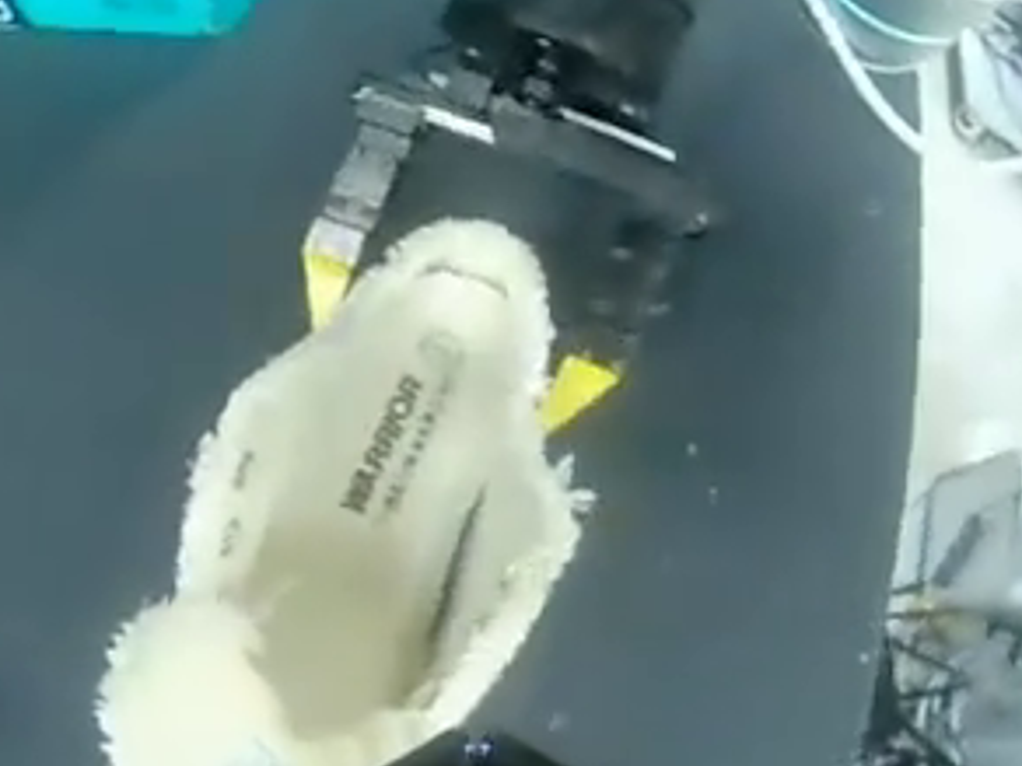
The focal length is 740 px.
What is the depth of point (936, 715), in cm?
86.9
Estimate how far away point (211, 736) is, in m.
0.170
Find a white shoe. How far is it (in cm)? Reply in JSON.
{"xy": [376, 536], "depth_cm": 24.8}
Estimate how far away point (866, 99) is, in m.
0.357
